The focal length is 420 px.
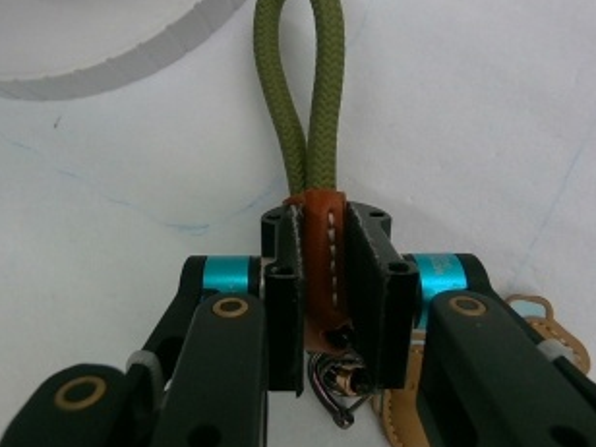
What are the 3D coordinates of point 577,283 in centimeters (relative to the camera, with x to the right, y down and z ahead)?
(7.8, 1.7, 12.1)

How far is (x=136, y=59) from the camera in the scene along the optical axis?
126 mm

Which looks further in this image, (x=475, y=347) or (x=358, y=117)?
(x=358, y=117)

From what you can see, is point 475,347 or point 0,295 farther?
point 0,295

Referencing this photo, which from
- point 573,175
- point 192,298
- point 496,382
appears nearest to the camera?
point 496,382

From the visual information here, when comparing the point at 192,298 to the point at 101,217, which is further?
the point at 101,217

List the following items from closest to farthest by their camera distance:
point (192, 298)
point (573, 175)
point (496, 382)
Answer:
point (496, 382)
point (192, 298)
point (573, 175)

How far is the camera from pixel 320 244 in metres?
0.10

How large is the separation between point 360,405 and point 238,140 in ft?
0.28

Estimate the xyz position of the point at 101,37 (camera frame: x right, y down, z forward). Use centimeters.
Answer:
(-5.8, -5.5, 12.2)

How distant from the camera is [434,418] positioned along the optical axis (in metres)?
0.07

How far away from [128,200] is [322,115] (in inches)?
2.82

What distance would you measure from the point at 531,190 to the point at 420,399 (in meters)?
0.08

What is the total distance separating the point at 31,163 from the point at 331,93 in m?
0.10

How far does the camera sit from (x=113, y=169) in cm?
13.3

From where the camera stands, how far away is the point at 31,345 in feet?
0.43

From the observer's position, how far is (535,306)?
0.12 metres

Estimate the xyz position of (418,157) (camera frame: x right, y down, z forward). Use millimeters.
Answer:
(36, -20, 126)

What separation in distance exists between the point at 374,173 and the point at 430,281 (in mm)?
52

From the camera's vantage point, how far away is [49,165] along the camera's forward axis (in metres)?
0.13

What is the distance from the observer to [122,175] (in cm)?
13.2

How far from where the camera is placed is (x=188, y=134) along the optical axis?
0.13 meters

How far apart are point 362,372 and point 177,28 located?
111mm
